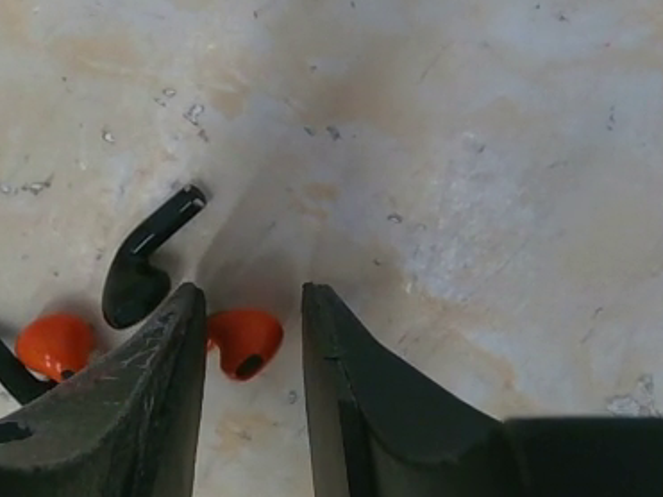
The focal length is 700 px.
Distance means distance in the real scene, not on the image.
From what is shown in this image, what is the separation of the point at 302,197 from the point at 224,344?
36mm

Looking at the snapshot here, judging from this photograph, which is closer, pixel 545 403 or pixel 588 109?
pixel 588 109

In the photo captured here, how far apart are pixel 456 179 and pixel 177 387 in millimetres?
76

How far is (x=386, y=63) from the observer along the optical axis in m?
0.138

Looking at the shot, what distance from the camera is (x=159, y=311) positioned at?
4.75 inches

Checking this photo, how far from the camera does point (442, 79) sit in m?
0.139

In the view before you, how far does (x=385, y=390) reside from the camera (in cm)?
9.0

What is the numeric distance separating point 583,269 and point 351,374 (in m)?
0.077

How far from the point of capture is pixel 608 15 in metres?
0.136

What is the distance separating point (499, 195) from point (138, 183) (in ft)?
0.246

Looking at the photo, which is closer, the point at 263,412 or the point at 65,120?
the point at 65,120

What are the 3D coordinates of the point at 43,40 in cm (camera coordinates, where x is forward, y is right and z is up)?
(13.5, -5.8, 4.2)

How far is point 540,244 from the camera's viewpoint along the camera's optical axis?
0.494 ft

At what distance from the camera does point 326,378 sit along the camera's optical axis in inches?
3.96

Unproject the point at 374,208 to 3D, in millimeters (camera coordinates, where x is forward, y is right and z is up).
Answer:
(147, 9, 9)

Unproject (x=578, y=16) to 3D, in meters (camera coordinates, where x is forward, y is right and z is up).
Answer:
(0.136, 0.047, 0.045)

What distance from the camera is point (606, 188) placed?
0.147 metres

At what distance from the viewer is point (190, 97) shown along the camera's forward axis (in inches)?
5.48

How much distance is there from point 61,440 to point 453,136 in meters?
0.099
